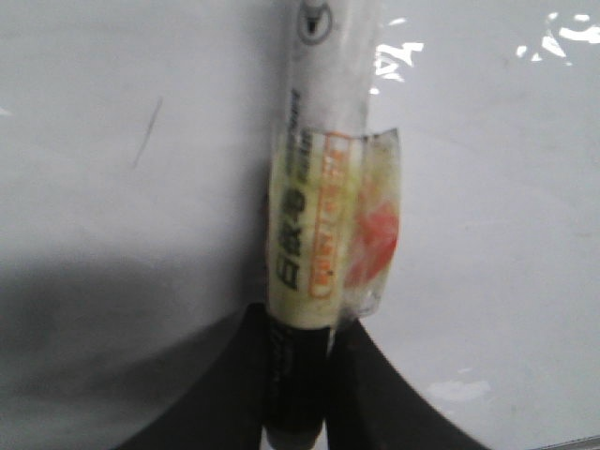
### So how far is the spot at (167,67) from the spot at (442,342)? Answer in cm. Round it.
11 centimeters

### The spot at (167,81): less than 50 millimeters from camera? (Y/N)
N

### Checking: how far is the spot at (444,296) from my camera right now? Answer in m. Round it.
0.14 meters

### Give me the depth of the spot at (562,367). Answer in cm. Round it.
16 centimeters

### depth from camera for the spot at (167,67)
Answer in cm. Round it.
10 centimeters

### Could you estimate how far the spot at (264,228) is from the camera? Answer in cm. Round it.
12 centimeters

